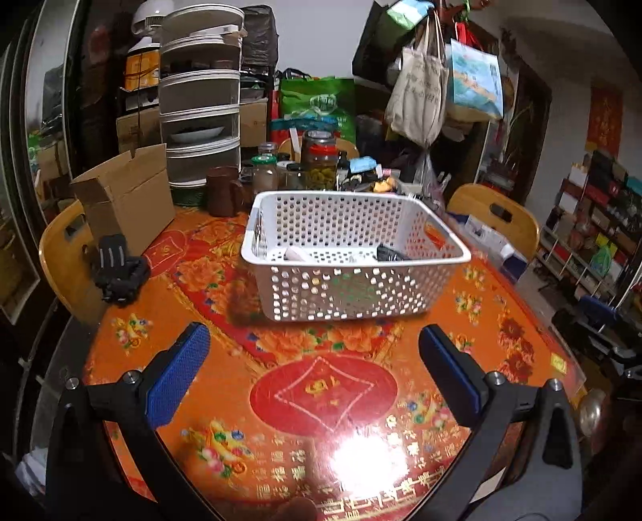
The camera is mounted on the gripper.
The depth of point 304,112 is 110 centimeters.
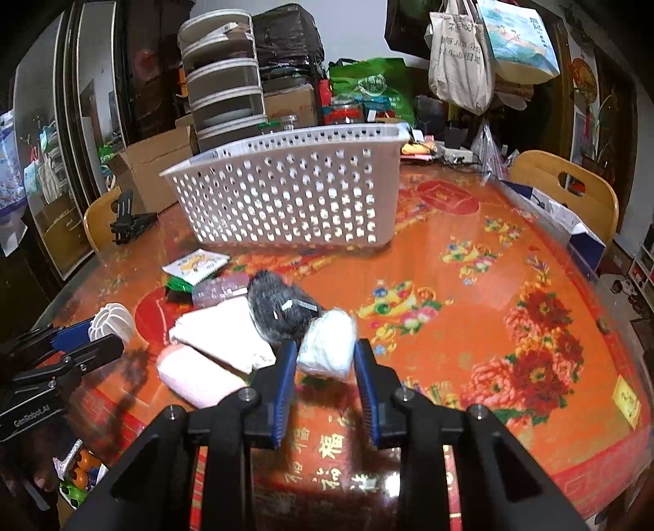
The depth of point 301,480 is 11 centimeters.
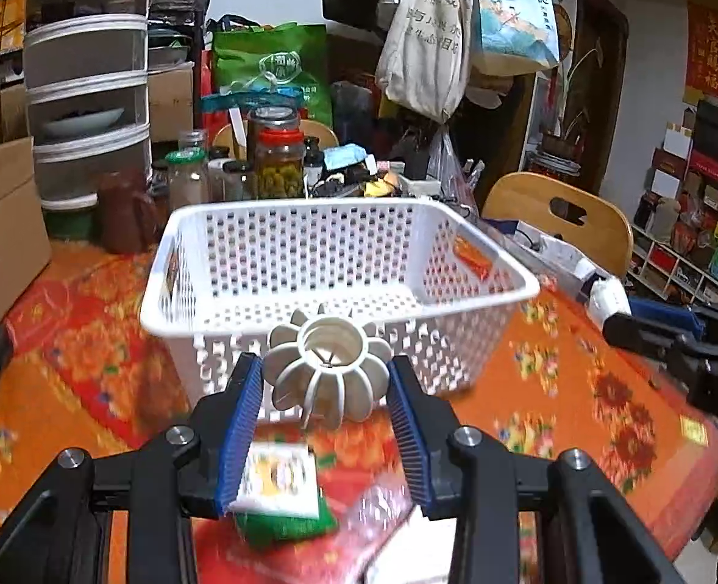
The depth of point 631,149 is 256 centimeters.
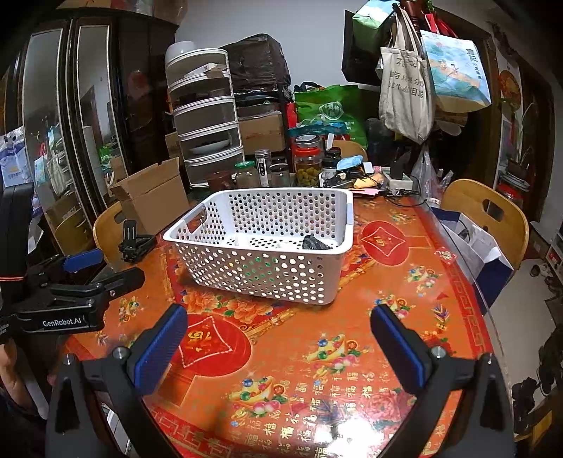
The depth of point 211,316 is 33 centimeters.
